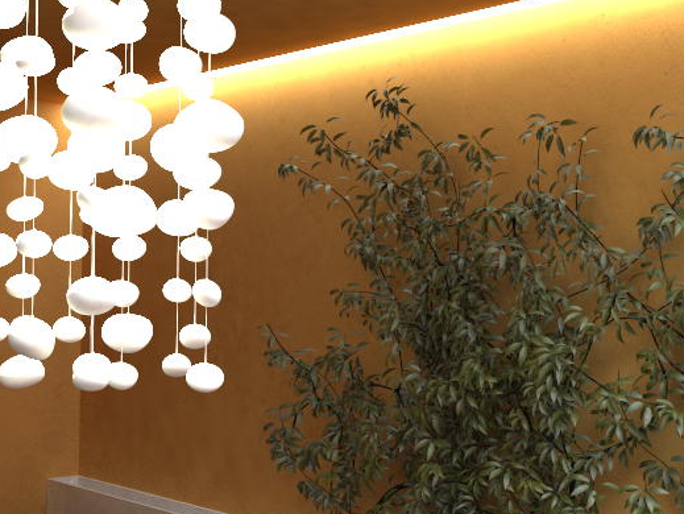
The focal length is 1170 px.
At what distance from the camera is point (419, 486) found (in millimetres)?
5482

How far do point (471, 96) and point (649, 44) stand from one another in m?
0.94

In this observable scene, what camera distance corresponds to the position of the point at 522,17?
537cm

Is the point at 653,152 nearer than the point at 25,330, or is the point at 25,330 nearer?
the point at 25,330

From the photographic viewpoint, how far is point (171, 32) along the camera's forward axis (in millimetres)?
5797

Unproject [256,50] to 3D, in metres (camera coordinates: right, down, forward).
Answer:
(-0.46, -1.10, 6.26)

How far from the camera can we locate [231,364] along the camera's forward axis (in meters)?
6.83

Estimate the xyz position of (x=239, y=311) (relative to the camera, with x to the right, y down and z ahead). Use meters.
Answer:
(-0.60, 0.32, 6.79)

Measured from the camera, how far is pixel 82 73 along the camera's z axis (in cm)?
274

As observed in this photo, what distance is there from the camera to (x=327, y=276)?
246 inches

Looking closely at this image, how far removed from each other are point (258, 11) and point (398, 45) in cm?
86

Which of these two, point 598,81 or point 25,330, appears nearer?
point 25,330

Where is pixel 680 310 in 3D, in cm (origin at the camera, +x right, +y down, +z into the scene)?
(126, 20, 451)

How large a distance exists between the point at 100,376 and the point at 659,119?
2724 mm

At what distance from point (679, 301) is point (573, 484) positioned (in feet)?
2.80

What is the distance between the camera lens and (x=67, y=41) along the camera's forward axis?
6002 millimetres

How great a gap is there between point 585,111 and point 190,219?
9.57 feet

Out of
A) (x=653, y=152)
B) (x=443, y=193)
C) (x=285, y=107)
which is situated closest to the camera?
(x=653, y=152)

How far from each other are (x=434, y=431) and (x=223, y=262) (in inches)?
78.8

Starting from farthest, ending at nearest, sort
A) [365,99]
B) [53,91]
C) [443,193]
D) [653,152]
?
[53,91] → [365,99] → [443,193] → [653,152]

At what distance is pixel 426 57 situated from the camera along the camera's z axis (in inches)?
228

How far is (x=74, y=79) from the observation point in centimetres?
273

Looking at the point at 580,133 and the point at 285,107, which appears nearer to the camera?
the point at 580,133
